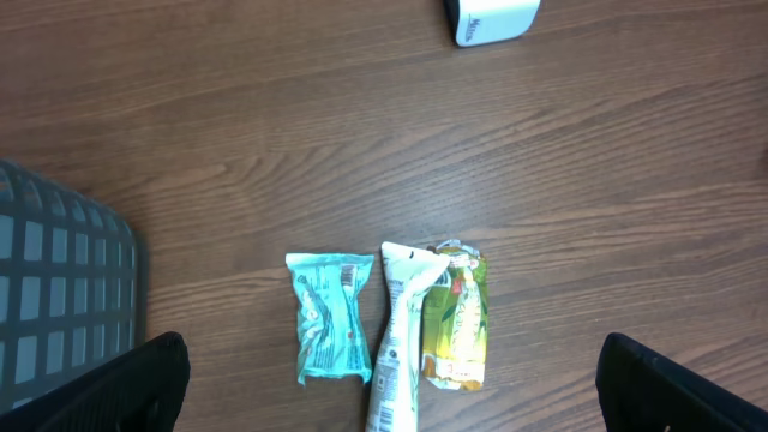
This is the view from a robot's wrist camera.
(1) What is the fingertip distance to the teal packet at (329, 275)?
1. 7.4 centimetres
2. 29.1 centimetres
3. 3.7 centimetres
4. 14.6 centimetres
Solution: 2
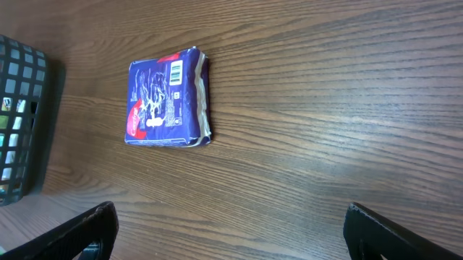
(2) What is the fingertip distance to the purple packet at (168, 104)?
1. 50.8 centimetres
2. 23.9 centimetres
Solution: 2
